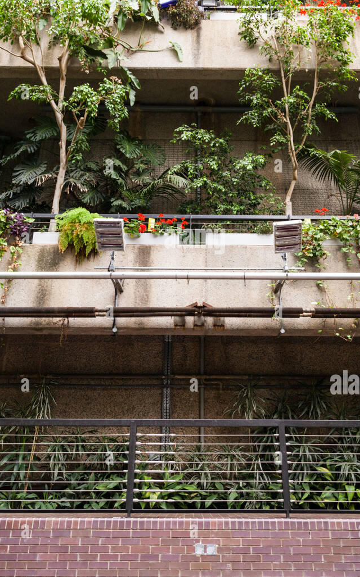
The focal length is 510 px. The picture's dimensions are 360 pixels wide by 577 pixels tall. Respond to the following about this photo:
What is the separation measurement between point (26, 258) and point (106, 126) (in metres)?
3.94

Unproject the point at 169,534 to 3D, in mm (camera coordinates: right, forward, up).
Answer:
(-95, 4620, -2181)

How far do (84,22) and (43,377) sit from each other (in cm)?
534

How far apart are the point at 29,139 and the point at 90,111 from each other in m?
2.16

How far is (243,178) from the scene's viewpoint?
28.1 ft

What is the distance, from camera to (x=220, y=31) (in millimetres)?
8511

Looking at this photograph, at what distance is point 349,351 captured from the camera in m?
7.80

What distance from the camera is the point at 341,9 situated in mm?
7549

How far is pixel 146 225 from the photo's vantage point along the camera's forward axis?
6.88 metres

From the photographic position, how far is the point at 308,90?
886 cm

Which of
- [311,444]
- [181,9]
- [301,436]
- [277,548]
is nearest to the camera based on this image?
[277,548]

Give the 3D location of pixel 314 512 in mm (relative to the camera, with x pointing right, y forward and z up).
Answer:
(1344, 5136, -2231)

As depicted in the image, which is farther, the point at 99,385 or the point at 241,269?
the point at 99,385

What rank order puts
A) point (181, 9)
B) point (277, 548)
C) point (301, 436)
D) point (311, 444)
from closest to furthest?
point (277, 548), point (311, 444), point (301, 436), point (181, 9)

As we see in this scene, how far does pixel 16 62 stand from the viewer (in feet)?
27.4

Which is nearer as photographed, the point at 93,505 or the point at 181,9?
the point at 93,505

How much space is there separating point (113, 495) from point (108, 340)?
242cm

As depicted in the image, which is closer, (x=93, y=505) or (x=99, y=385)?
(x=93, y=505)

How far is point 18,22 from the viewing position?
7351 millimetres

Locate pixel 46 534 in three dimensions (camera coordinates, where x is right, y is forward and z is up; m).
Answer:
(-1.18, 4.66, -2.18)

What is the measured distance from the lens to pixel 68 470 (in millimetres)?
6768

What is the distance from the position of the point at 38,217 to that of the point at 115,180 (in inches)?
77.9

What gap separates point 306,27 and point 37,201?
5528 millimetres
